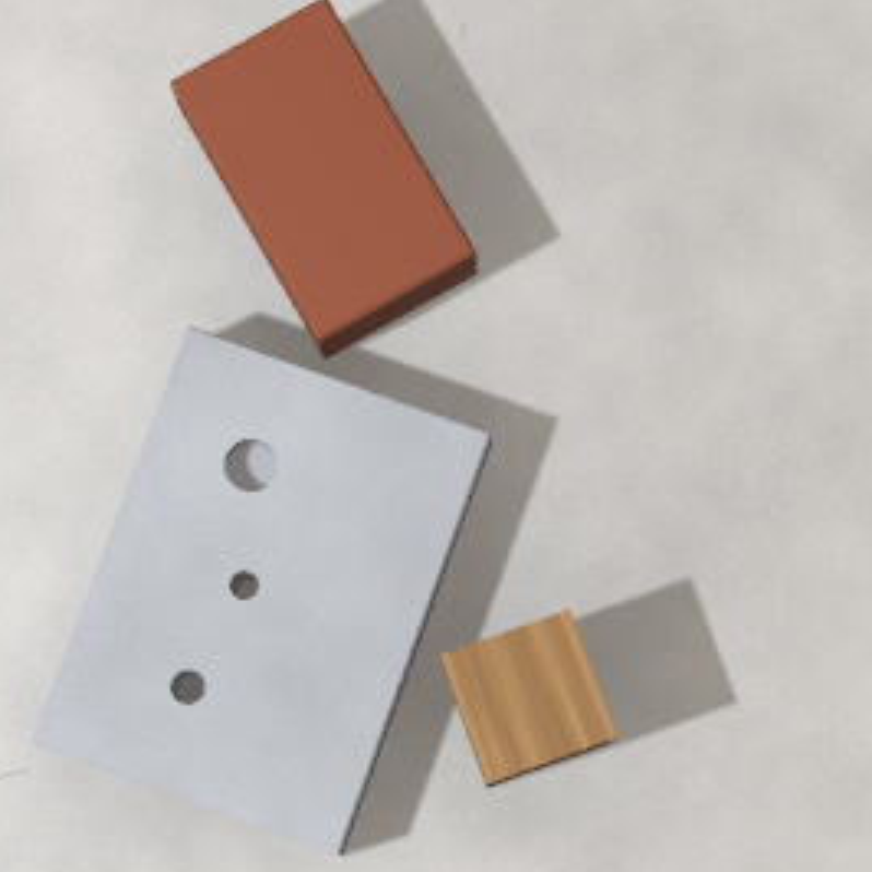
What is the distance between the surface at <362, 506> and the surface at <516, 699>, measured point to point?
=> 46 mm
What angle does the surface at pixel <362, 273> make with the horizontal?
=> 0 deg
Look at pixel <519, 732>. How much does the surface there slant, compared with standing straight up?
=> 90 deg
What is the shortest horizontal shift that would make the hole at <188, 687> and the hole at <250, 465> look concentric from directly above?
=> 42 mm
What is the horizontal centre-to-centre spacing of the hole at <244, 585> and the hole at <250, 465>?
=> 22 mm
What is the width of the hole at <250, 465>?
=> 10 mm
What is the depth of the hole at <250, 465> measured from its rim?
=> 4 mm
